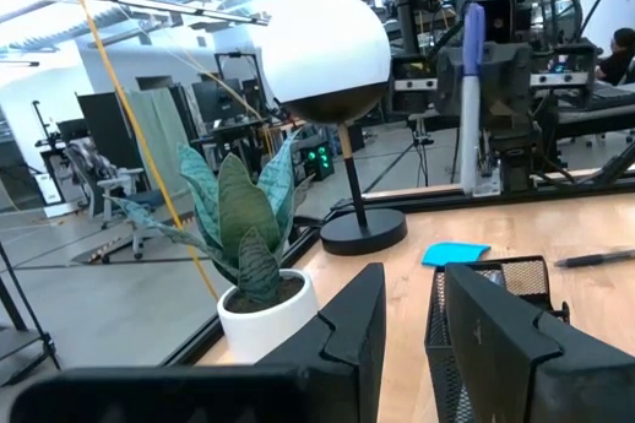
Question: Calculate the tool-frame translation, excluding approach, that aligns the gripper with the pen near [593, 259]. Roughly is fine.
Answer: right: 0.25 m / down: 0.17 m

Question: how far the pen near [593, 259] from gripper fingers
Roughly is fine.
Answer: roughly 0.44 m

